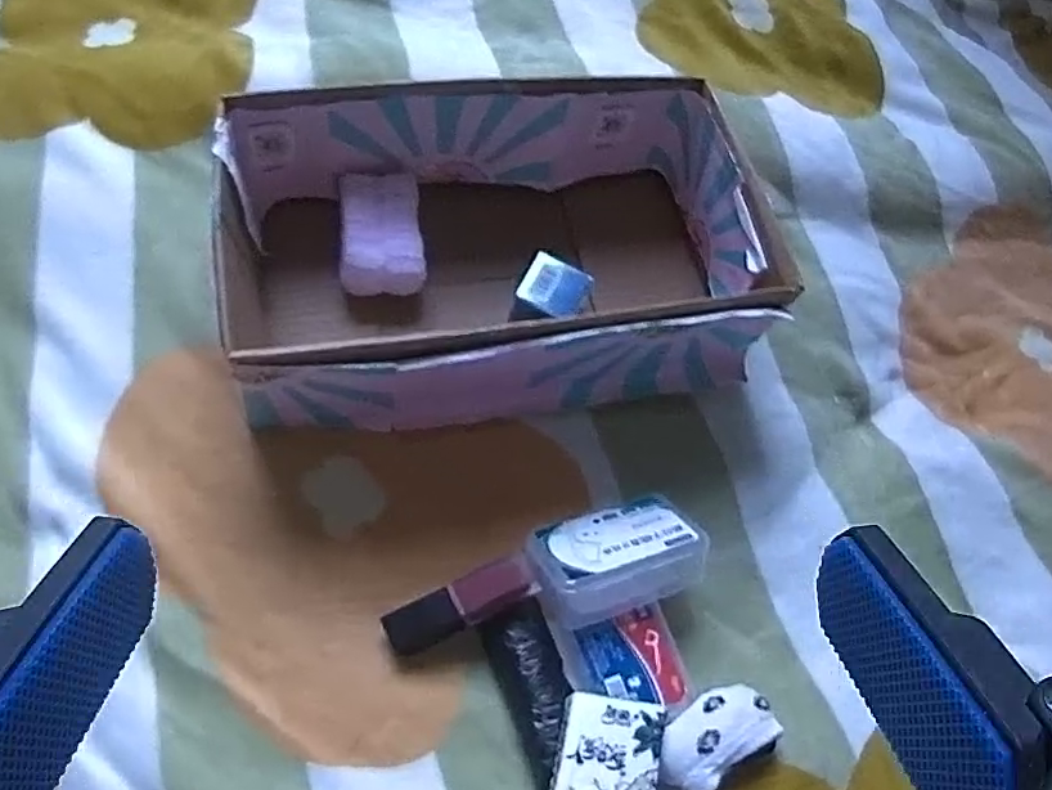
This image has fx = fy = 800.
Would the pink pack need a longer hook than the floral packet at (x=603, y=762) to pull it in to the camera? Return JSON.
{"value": "yes"}
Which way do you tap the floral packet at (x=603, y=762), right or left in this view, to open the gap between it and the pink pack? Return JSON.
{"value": "right"}
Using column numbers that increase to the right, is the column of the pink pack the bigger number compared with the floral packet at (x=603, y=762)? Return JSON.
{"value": "no"}
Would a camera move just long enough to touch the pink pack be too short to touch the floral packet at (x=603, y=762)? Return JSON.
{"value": "no"}
